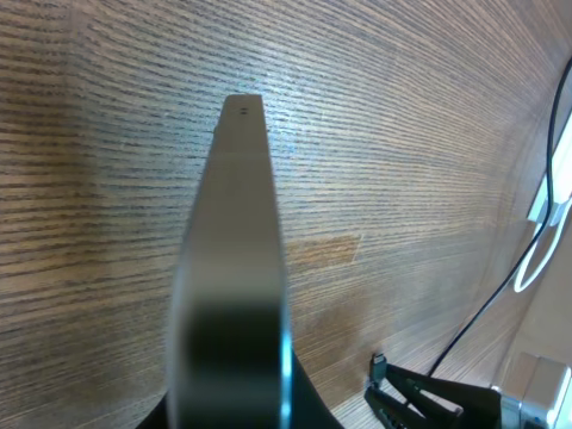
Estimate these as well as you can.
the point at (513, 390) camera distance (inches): 8.6
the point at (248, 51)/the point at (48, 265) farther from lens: point at (248, 51)
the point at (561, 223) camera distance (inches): 25.5
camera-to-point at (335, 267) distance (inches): 8.1
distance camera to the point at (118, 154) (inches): 4.0
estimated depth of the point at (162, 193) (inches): 4.5
